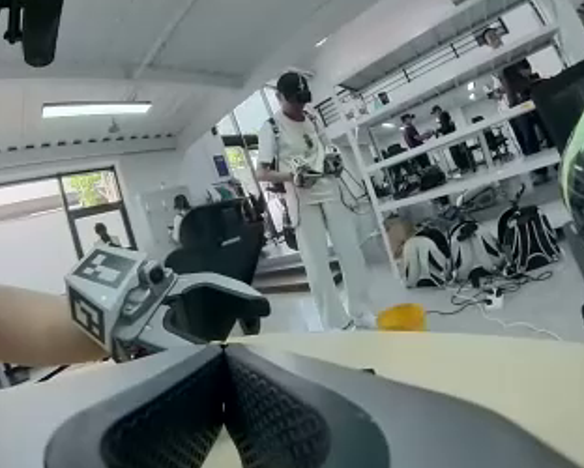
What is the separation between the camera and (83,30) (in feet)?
5.132

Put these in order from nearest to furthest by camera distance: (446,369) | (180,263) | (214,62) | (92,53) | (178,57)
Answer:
(446,369) < (180,263) < (92,53) < (178,57) < (214,62)

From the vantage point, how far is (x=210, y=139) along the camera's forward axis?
4886 mm

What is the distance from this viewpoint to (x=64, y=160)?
3187 mm

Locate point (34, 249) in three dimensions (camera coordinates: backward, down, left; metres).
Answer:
(-2.981, 0.310, 3.612)

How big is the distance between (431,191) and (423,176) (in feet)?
0.726

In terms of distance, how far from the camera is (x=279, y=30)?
9.313 ft

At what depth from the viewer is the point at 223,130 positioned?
5.034 metres

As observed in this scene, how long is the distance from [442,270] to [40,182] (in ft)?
16.415

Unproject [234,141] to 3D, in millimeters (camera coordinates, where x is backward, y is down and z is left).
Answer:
(-5194, -1799, 1064)

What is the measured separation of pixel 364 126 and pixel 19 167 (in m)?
4.470

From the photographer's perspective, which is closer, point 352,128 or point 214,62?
point 352,128

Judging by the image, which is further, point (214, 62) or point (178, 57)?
point (214, 62)

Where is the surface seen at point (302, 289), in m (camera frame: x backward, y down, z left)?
(-3.194, 0.617, -0.123)

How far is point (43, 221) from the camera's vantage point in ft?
10.211

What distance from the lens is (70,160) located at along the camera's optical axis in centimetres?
327.0

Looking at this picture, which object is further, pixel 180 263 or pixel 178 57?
pixel 178 57

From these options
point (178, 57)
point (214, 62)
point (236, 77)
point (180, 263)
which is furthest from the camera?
point (236, 77)

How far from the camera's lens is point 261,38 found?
286.2 centimetres

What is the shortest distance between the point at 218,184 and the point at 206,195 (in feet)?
0.998

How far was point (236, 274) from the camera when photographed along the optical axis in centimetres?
127.5

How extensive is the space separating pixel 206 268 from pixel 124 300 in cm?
91.7

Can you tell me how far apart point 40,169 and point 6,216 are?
862 millimetres
